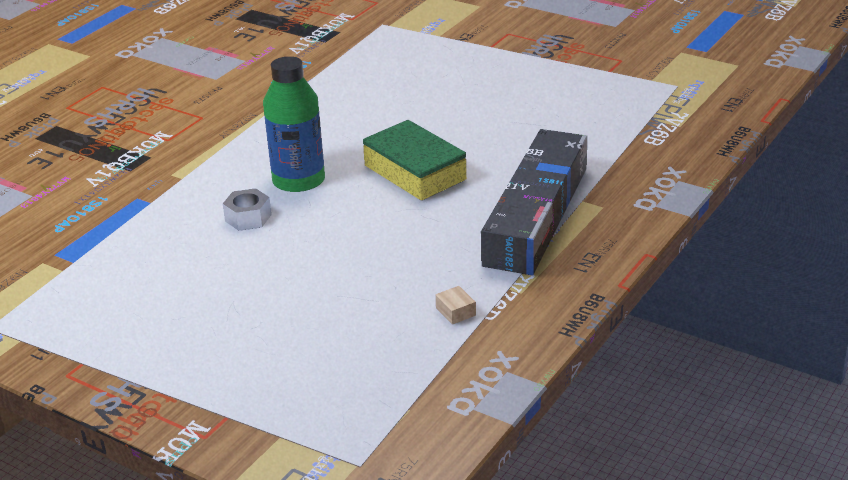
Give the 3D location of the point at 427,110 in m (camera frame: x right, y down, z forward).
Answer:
(0.004, -0.139, 1.463)

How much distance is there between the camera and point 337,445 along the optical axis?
1.034 m

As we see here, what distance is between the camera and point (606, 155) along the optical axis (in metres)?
1.371

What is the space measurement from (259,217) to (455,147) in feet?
0.670

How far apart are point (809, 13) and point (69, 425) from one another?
1.009m

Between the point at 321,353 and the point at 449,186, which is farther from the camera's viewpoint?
the point at 449,186

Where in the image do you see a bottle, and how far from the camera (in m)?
(293,128), 1.296 m

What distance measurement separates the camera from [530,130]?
4.654 ft

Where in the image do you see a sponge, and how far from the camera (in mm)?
(415, 159), 1316 mm

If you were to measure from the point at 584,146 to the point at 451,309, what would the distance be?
26.6 centimetres

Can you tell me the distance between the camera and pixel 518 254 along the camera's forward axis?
119.7 cm

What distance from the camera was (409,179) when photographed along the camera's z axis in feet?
4.305

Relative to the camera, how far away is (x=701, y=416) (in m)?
2.062

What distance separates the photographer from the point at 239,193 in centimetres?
129.9

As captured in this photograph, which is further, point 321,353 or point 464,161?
point 464,161

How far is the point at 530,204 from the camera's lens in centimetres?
122.9

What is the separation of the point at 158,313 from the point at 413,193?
28.0 cm

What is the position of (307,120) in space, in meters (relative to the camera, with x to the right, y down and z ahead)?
(-0.111, -0.114, 1.298)
